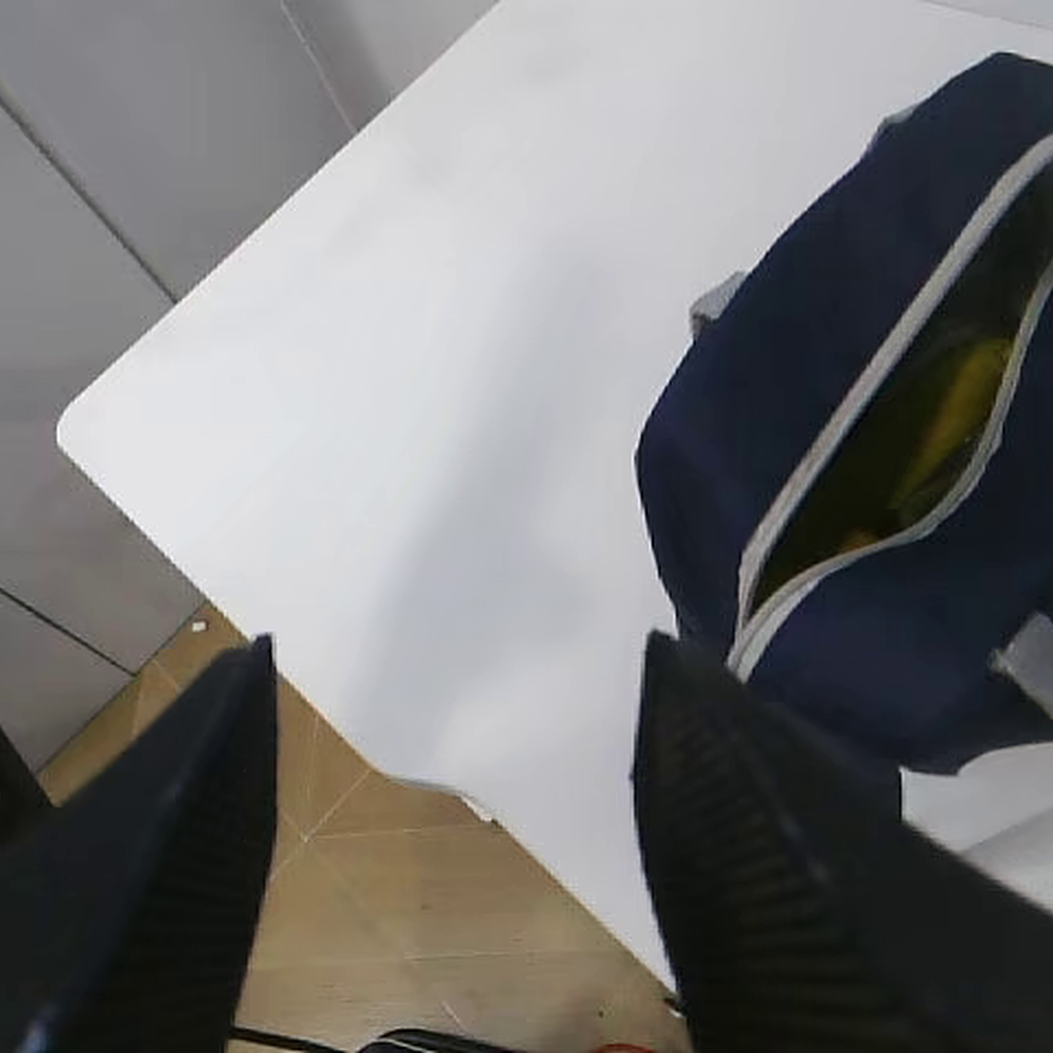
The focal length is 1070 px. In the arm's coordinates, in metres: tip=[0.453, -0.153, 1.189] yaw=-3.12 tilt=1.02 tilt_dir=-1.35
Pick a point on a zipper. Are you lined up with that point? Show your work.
Zipper: at (755, 635)
Going straight down, the gripper lands at: (743, 1035)
Error right in the picture ≈ 0.034 m
Error up in the picture ≈ 0.088 m
Picture right, in the arm's axes = (cos(yaw), sin(yaw)) = (cos(-3.12), sin(-3.12)) = (-1.000, -0.022)
Picture up, in the arm's axes = (-sin(yaw), cos(yaw)) = (0.022, -1.000)
Move = error right × picture right + error up × picture up = 0.034 × (-1.000, -0.022) + 0.088 × (0.022, -1.000) = (-0.032, -0.089) m
Target = tip + move = (0.453, -0.153) + (-0.032, -0.089) = (0.421, -0.242) m
Length of the move = √((-0.032)² + (-0.089)²) = 0.095 m
Lined up (within 0.02 m)? 0.095 ≥ 0.02, so no
